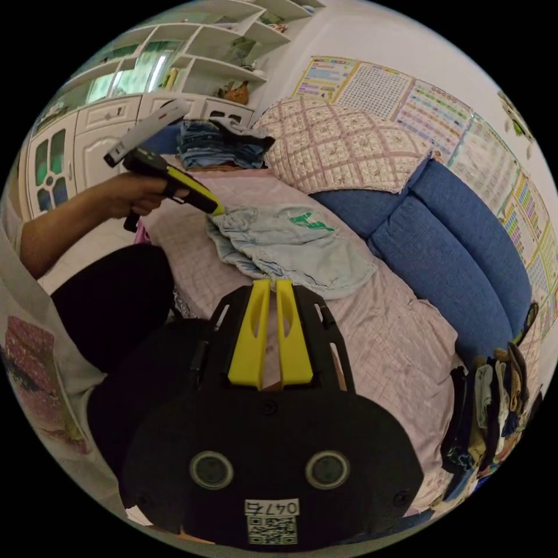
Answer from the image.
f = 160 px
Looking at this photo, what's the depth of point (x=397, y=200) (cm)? 80.3 centimetres
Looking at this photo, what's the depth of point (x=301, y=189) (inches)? 42.2 inches
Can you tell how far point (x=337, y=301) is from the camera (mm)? 530 millimetres
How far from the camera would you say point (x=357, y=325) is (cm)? 49.0 centimetres
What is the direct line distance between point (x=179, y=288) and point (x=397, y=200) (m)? 1.210 metres
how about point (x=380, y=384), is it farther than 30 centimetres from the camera yes
